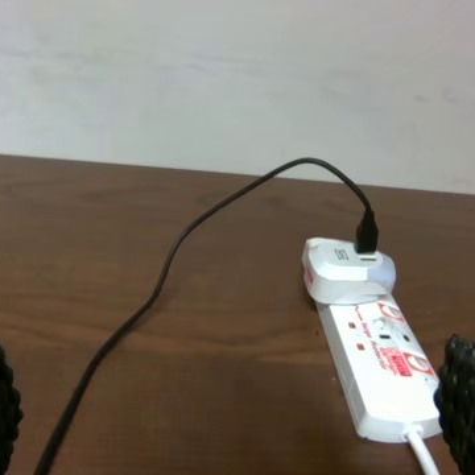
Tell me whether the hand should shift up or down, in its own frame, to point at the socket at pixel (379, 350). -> Move down.
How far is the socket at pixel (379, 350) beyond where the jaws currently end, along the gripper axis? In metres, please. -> 0.171 metres along the approach axis.
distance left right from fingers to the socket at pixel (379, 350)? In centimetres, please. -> 11.3 centimetres to the right, more or less.
